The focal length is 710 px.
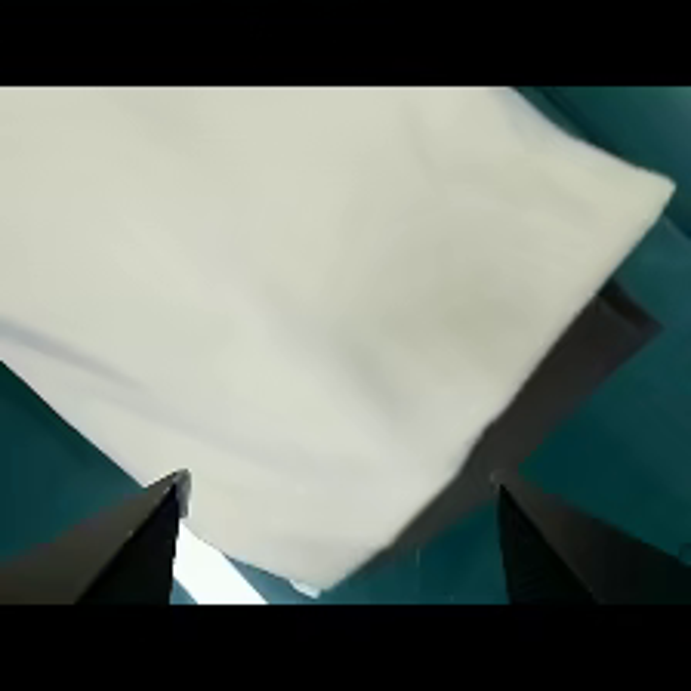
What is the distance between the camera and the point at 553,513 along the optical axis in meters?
0.137

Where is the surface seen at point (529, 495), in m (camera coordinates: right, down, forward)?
(0.047, 0.023, 0.147)

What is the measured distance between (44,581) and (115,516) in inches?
1.11

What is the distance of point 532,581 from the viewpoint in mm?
141

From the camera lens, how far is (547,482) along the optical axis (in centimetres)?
33.0

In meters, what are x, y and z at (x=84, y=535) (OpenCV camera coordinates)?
(-0.039, 0.028, 0.129)

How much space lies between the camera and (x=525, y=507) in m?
0.141

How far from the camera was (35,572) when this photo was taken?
11.5cm

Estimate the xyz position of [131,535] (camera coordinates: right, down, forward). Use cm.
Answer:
(-3.2, 2.9, 13.3)

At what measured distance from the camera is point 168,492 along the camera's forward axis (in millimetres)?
153

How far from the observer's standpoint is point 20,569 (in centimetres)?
11.6

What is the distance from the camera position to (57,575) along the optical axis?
0.371ft

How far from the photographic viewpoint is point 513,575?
0.498ft
